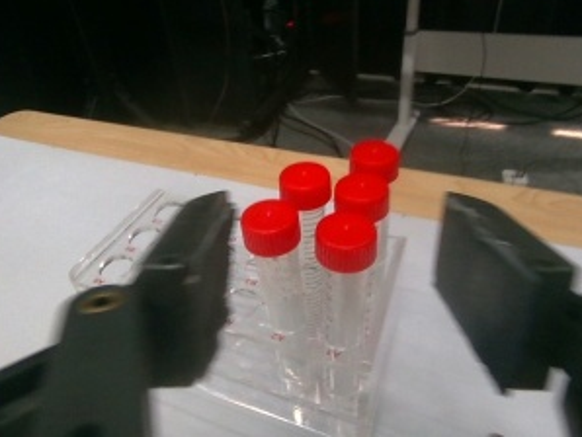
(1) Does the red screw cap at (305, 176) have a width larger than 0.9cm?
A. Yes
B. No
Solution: A
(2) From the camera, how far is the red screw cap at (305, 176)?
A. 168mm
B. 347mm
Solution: A
